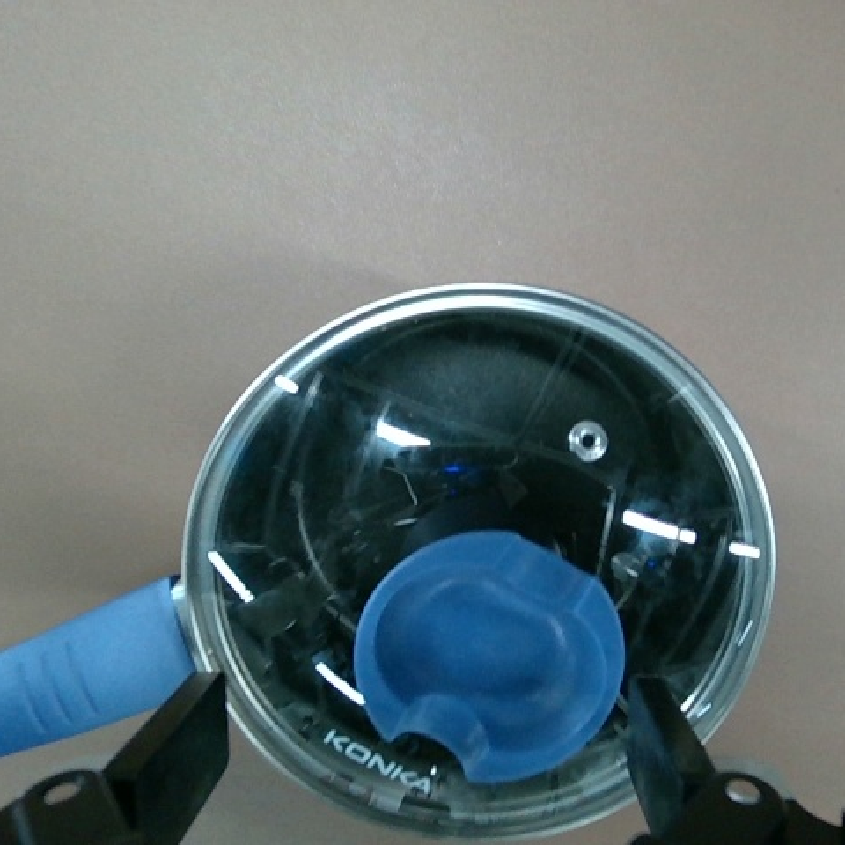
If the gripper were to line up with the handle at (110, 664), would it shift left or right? left
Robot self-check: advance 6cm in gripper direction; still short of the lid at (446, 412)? no
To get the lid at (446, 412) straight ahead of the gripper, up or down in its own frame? up
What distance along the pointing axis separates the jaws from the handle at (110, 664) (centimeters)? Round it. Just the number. 4
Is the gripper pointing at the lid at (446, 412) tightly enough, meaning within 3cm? no
